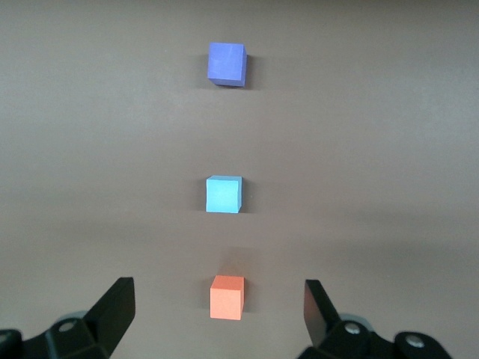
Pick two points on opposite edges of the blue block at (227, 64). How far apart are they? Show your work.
Actual size ≈ 6.5 cm
Opposite edges: (208, 63), (245, 65)
Size in pixels = sqrt((245 - 208)^2 + (65 - 63)^2) = 37 px
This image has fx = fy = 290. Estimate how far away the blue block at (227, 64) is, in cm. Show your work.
Distance from the camera = focal length * actual size / size in pixels = 290 * 6.5 / 37 = 50.9 cm
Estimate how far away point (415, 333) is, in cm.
10.5
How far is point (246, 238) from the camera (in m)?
0.603
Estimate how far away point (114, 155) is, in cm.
60.4
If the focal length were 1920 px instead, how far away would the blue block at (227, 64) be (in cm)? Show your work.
Distance from the camera = focal length * actual size / size in pixels = 1920 * 6.5 / 37 = 337.3 cm
